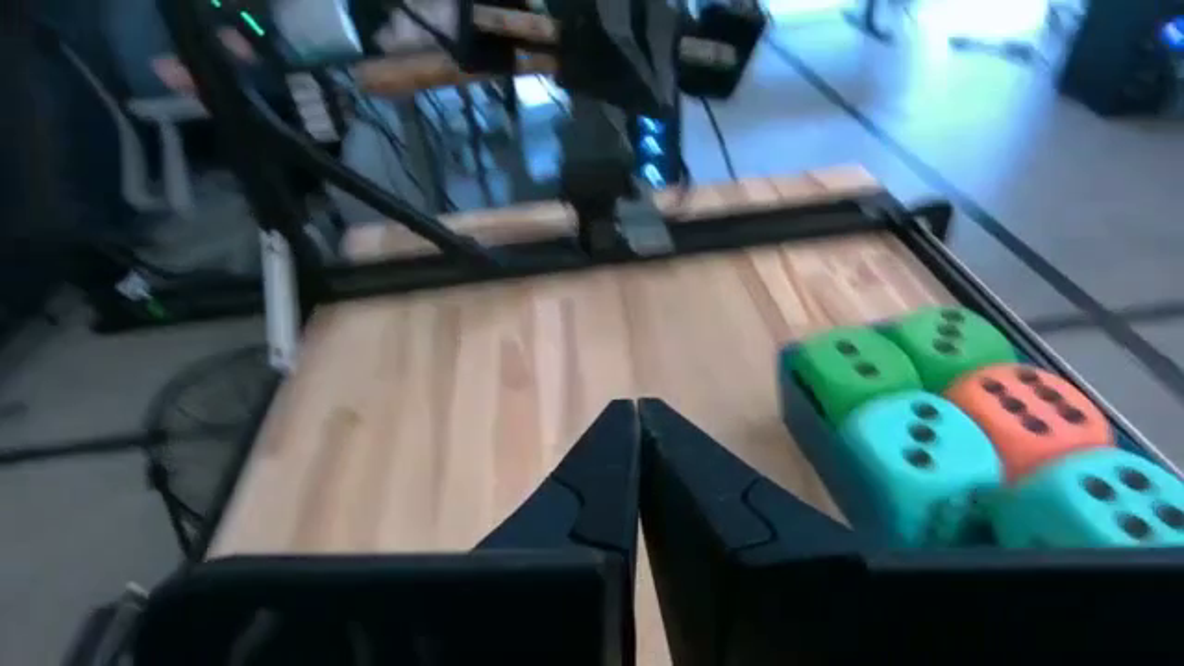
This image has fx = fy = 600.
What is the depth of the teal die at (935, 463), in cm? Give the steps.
Actual size: about 8.7 cm
Edges: (864, 491), (990, 443)
Apparent size = sqrt((990 - 864)^2 + (491 - 443)^2) = 135 px
Distance = focal length * actual size / apparent size = 600 * 8.7 / 135 = 38.7 cm
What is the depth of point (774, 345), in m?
0.611
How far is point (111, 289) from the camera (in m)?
0.722
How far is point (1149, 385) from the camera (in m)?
1.555
